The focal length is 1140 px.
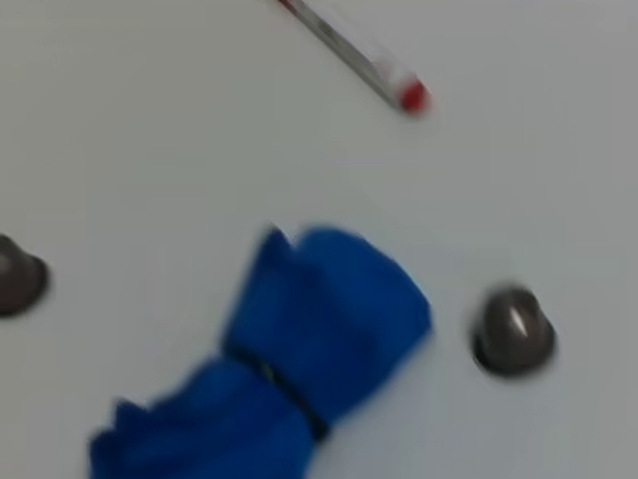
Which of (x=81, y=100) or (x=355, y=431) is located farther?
(x=81, y=100)

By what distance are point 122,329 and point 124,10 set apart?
0.236 metres

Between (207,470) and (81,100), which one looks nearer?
(207,470)

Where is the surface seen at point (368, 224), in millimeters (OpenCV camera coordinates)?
(24, -7, 540)

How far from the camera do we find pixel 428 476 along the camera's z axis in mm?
457

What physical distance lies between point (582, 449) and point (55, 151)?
321 mm

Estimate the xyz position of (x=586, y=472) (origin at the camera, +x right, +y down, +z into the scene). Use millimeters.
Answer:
(106, 92, 446)

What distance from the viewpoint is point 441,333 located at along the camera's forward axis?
0.488 metres

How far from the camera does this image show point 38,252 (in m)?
0.558

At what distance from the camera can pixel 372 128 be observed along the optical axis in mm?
593

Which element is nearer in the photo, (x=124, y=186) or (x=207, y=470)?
(x=207, y=470)

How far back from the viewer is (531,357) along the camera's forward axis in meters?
0.464

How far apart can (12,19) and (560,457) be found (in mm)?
430

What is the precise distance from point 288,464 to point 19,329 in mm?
167

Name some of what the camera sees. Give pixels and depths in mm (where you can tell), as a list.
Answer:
- marker (338, 30): 614 mm
- cloth (258, 417)

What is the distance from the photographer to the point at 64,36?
2.221ft

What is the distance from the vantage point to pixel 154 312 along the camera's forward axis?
1.734ft

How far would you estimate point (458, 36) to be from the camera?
62.0 cm
